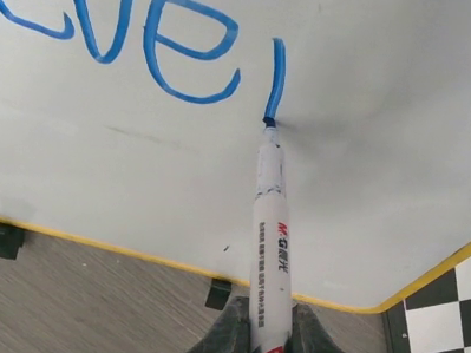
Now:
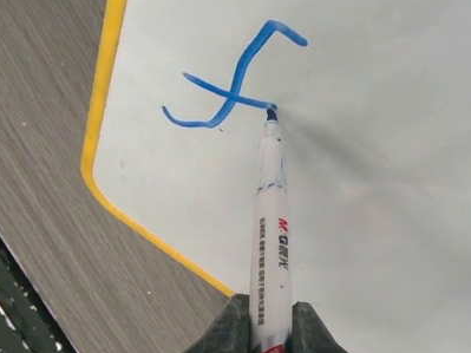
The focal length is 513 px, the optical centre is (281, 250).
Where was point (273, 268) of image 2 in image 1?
moved
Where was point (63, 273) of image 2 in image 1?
out of view
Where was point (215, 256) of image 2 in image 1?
out of view
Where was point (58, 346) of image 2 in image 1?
out of view
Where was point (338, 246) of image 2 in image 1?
out of view
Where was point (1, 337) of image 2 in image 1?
out of view
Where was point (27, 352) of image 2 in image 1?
out of view
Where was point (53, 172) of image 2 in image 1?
out of view
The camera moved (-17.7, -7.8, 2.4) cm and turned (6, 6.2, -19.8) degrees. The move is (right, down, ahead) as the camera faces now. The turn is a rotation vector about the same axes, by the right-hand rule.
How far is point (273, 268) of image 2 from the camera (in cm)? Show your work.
Same point in image 1: it moved, so can't triangulate
Estimated depth ≈ 12.6 cm
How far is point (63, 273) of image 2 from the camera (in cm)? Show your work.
Same point in image 1: out of view, so can't triangulate
Estimated depth ≈ 29.6 cm
